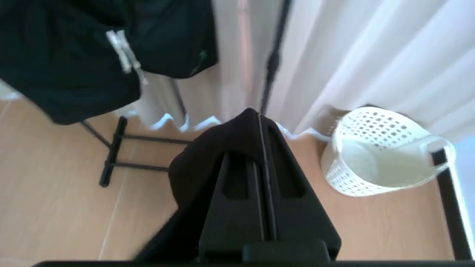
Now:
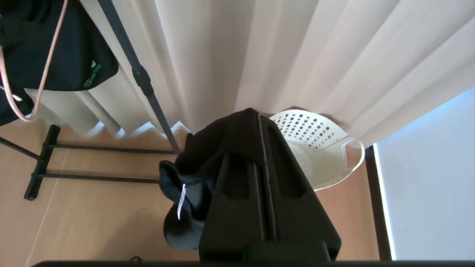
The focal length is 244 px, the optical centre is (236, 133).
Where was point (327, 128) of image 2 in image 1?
[403, 127]
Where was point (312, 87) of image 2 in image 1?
[400, 83]
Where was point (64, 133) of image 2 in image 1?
[131, 125]
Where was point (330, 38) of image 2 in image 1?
[447, 29]
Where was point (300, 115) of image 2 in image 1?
[375, 113]
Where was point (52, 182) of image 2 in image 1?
[122, 171]
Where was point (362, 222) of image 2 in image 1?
[434, 227]
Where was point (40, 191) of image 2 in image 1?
[111, 179]
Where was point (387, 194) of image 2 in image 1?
[464, 199]
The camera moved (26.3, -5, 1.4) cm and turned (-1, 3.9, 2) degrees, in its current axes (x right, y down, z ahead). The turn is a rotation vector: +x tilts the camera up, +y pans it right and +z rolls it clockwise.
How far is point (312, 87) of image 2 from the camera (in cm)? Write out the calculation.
In image 1: (400, 83)
Lens distortion: small
Corrected for the turn = (400, 83) rotated by (1, -3.9, -2) degrees = (376, 76)
Disparity in x = 376 - 312 = 64 px
Pixels from centre = 376 - 236 = 140 px
Depth = (focal length · move right - pixels from centre · move ahead) / disparity = (244 · 26.3 - 140 · 1.4) / 64 = (6417.2 - 196) / 64 = 6221.2 / 64 = 97.2 cm
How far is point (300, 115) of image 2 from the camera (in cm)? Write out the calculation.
In image 1: (375, 113)
Lens distortion: small
Corrected for the turn = (375, 113) rotated by (1, -3.9, -2) degrees = (353, 105)
Disparity in x = 353 - 300 = 53 px
Pixels from centre = 353 - 236 = 117 px
Depth = (focal length · move right - pixels from centre · move ahead) / disparity = (244 · 26.3 - 117 · 1.4) / 53 = (6417.2 - 163.8) / 53 = 6253.4 / 53 = 118.0 cm
